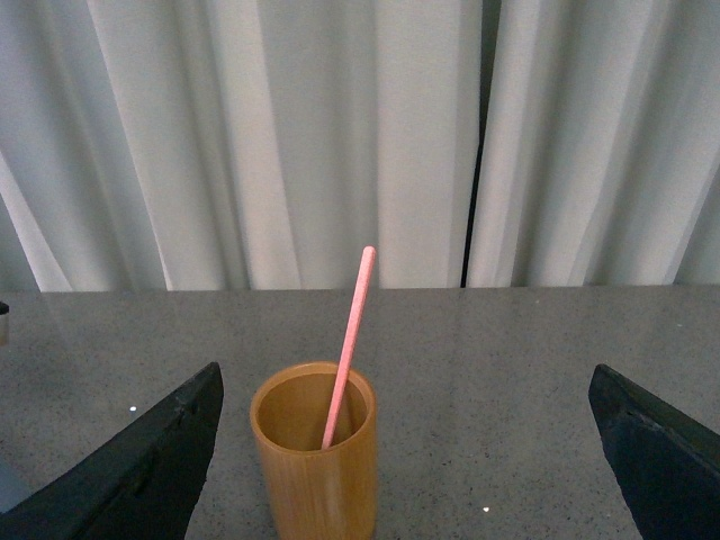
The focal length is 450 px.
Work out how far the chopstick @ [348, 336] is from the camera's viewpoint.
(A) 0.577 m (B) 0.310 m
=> B
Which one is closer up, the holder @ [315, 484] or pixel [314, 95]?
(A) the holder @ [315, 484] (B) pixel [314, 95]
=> A
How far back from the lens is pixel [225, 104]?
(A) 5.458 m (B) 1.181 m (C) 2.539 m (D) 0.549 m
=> D
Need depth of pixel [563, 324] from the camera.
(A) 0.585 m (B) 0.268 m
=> A
